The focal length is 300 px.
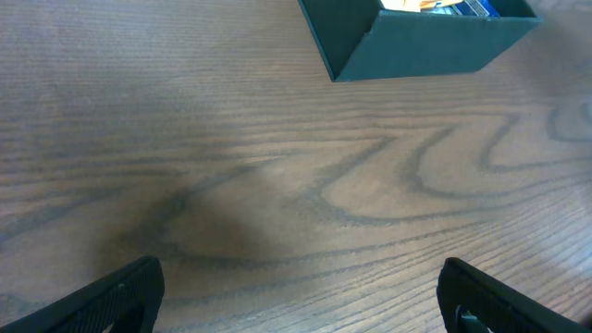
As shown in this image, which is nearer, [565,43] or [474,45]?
[474,45]

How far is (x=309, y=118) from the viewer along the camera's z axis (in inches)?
9.83

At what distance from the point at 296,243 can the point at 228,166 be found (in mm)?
71

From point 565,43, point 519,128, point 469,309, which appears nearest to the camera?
point 469,309

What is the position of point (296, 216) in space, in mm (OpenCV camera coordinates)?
(-1, 35, 213)

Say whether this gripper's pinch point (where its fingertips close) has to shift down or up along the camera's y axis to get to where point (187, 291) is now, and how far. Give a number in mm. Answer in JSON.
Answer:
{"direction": "down", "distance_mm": 39}

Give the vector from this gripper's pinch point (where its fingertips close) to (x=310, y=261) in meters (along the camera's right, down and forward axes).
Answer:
(0.009, 0.030, 0.108)

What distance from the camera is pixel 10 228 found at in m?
0.16

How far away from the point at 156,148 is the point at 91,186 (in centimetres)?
4.4

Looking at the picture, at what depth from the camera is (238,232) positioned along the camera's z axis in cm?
19.5

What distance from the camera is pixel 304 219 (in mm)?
214

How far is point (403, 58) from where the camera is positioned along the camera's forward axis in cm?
27.6

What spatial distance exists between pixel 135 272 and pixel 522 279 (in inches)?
11.92

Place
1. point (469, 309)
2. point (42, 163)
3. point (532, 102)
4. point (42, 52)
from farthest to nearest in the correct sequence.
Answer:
point (532, 102)
point (42, 52)
point (42, 163)
point (469, 309)

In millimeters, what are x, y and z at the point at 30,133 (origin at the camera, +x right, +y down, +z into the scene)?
(-161, -20, 178)

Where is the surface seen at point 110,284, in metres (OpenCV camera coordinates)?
(-0.046, 0.029, 0.073)

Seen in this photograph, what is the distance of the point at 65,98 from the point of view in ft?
0.63

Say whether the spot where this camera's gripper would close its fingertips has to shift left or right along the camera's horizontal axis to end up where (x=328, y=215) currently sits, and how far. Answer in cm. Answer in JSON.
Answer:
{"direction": "right", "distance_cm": 2.4}

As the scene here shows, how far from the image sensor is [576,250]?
0.960 feet

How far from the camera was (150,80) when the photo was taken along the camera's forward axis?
0.22 metres

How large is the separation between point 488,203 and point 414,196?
84mm

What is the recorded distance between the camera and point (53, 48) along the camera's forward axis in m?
0.20

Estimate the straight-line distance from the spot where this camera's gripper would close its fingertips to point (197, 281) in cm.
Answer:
10.6

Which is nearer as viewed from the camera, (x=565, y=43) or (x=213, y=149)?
(x=213, y=149)

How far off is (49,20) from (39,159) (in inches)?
4.22

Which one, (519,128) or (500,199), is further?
(519,128)
